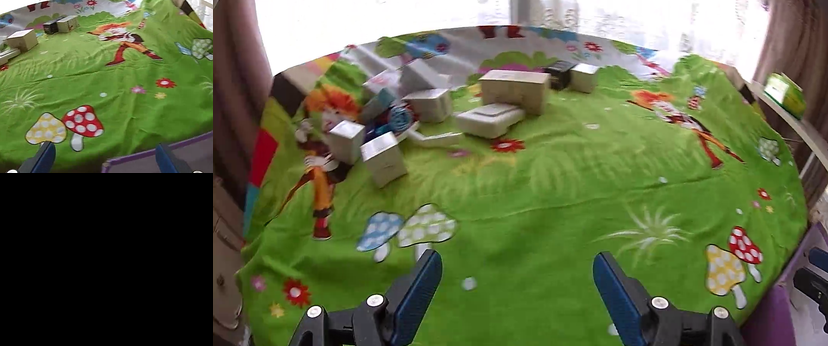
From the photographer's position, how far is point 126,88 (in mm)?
243

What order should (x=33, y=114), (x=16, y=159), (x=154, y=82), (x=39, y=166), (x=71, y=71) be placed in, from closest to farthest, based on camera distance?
(x=39, y=166)
(x=16, y=159)
(x=33, y=114)
(x=154, y=82)
(x=71, y=71)

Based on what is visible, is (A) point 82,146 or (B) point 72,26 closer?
(A) point 82,146

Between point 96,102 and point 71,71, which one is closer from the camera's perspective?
point 96,102

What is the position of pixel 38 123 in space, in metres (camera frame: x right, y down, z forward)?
(-0.102, 0.053, 0.209)

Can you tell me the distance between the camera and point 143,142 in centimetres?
16.9

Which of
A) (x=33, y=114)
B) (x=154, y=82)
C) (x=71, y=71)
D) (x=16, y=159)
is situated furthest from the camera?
(x=71, y=71)

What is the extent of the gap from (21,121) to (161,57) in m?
0.29

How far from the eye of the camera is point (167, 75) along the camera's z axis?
0.26 metres

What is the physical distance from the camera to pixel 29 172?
2.69 inches

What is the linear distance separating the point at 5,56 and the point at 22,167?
0.40 meters

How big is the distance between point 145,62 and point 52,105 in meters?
0.19

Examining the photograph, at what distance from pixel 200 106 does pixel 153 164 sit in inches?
4.40

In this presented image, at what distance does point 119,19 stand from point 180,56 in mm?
304

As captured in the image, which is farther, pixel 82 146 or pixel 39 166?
pixel 82 146

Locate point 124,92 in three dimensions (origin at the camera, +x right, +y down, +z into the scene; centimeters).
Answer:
(2.9, 0.9, 23.8)

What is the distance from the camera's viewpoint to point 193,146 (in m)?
0.17

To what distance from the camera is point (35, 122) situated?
0.21m

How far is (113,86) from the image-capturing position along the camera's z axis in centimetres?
25.1

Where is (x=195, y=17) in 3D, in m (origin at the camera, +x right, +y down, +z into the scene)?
(0.215, -0.174, 0.302)

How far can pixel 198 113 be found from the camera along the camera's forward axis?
189mm

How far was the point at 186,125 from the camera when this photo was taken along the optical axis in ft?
0.59

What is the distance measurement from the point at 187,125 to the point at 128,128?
0.08 meters
